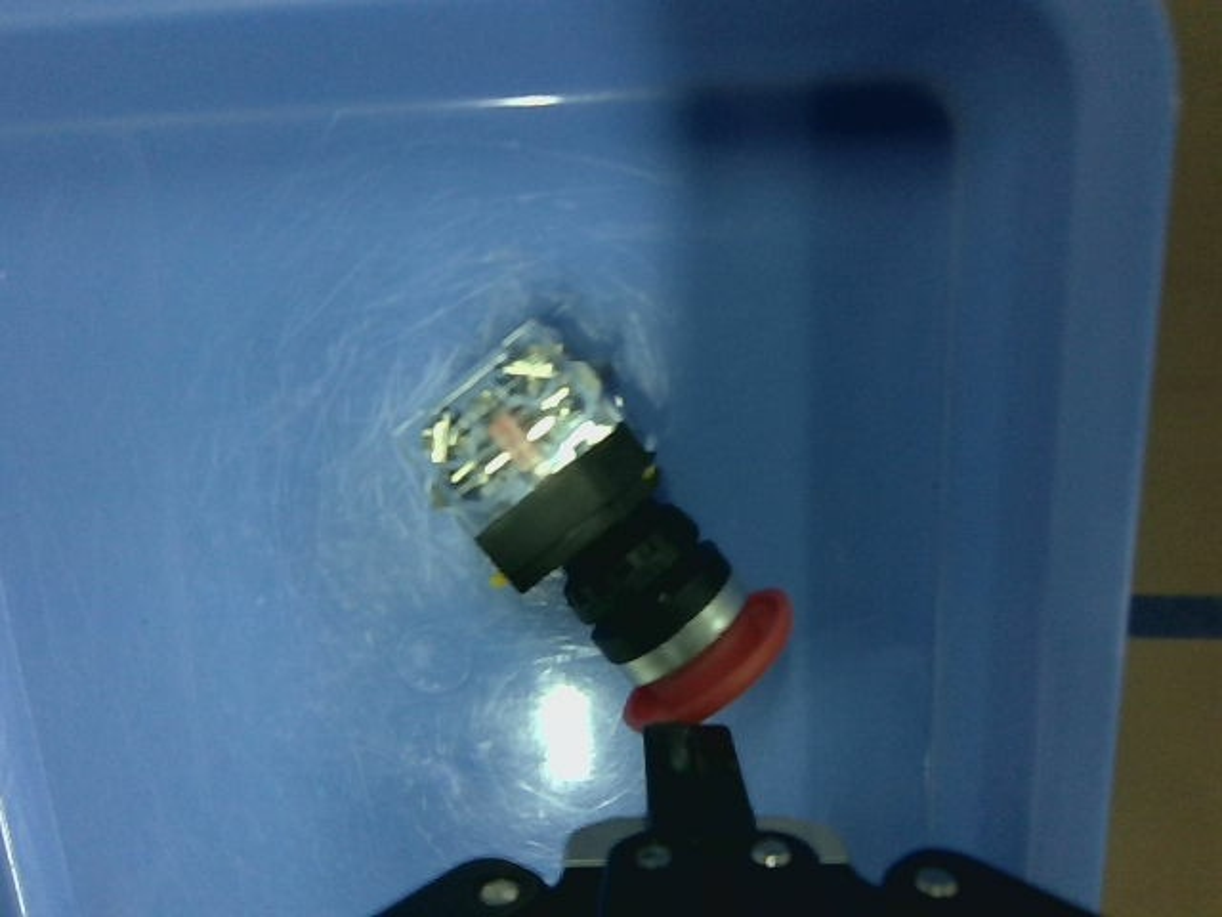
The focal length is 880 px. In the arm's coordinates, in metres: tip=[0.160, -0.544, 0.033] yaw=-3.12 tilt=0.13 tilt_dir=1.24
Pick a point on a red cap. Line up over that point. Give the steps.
Red cap: pixel (724, 660)
Going straight down, the gripper lands at: (678, 678)
Error right in the image ≈ 0.007 m
Error up in the image ≈ 0.019 m
Image right, in the arm's axes = (cos(yaw), sin(yaw)) = (cos(-3.12), sin(-3.12)) = (-1.000, -0.022)
Image up, in the arm's axes = (-sin(yaw), cos(yaw)) = (0.022, -1.000)
Move = error right × image right + error up × image up = 0.007 × (-1.000, -0.022) + 0.019 × (0.022, -1.000) = (-0.007, -0.019) m
Target = tip + move = (0.160, -0.544) + (-0.007, -0.019) = (0.153, -0.563) m
Length of the move = √((-0.007)² + (-0.019)²) = 0.02025 m
Lined up before the move (within 0.02 m)? 0.02025 ≥ 0.02, so no
